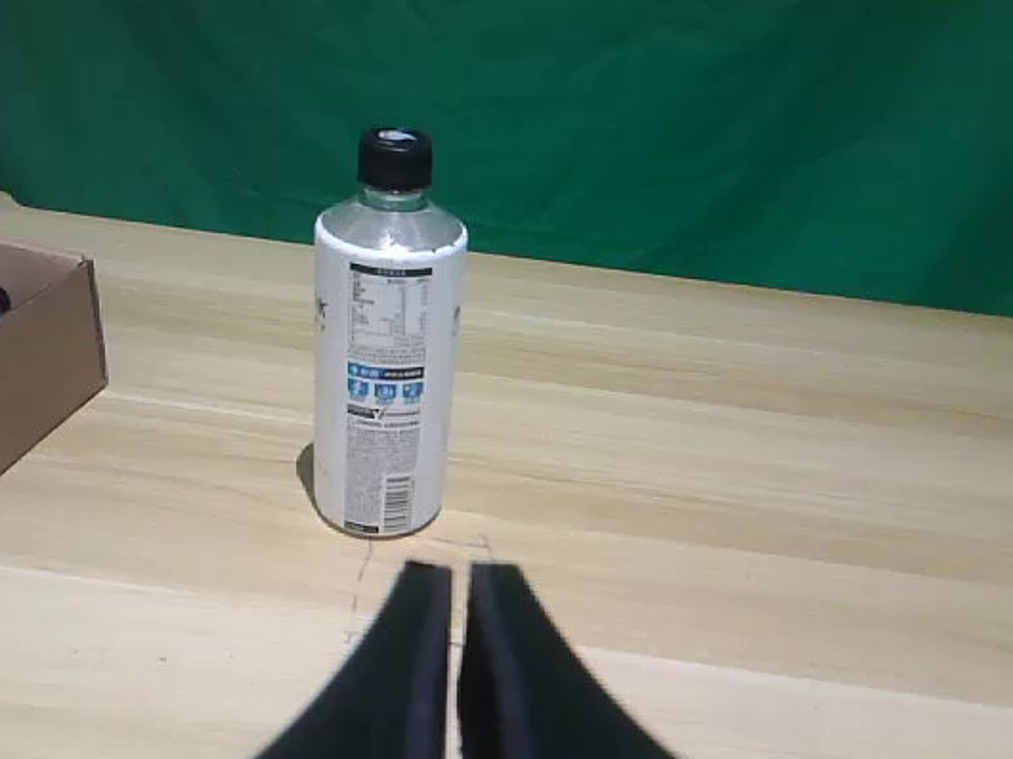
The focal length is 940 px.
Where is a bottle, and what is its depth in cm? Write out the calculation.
Position in the image: (388, 364)
Opposite edges: (381, 538), (394, 129)
Apparent span = √((394 − 381)² + (538 − 129)²) = 409 px
Actual span ≈ 19.0 cm
Depth = focal length × actual span / apparent span = 940 × 19.0 / 409 = 43.7 cm
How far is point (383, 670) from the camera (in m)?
0.09
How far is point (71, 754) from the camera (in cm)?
34.8
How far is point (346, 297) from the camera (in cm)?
38.8
